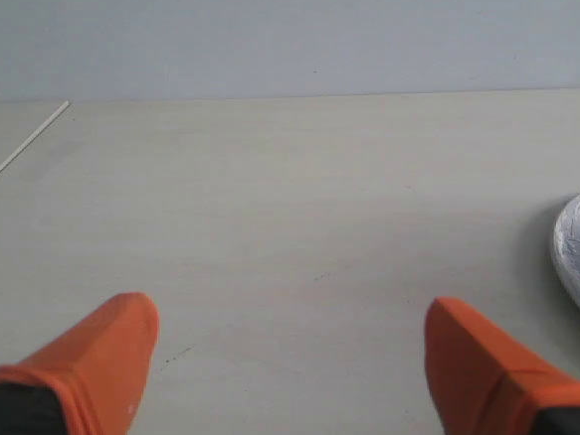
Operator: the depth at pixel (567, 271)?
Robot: 34.2 cm
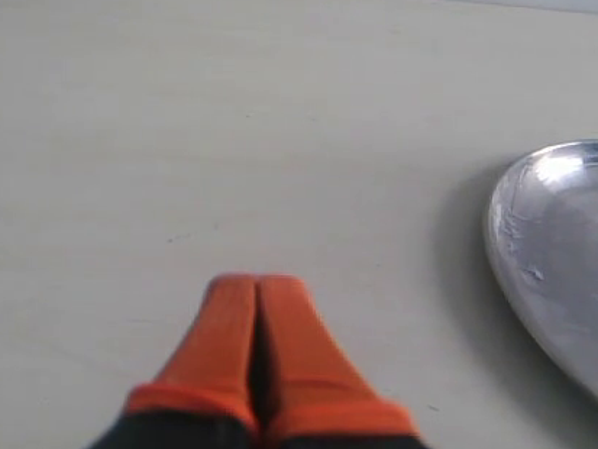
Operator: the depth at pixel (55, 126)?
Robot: 42.1 cm
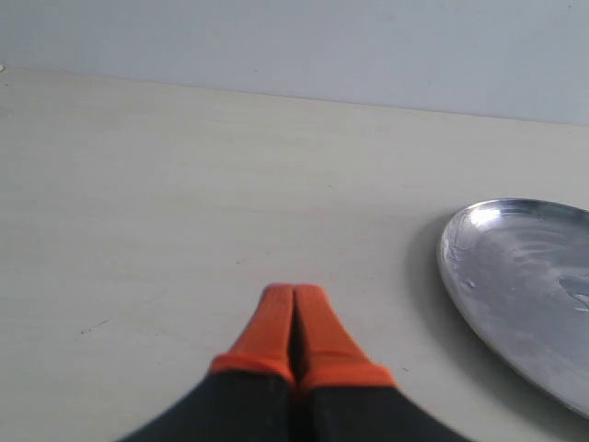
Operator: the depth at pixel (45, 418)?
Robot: 25.2 cm
